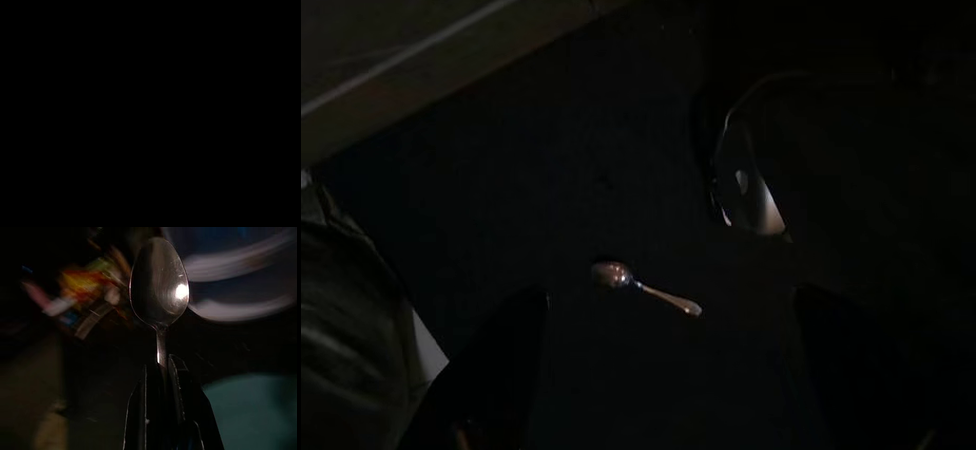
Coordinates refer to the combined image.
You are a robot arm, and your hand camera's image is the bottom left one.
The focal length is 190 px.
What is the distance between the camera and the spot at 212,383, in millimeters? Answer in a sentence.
I'd estimate 278 mm.
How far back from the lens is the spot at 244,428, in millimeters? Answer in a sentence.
Its depth is about 199 mm.
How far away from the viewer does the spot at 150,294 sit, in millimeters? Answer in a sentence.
Its depth is about 129 mm.
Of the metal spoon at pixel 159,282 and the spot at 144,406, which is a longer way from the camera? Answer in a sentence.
The metal spoon at pixel 159,282 is farther.
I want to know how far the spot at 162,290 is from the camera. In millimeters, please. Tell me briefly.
About 128 mm from the camera.
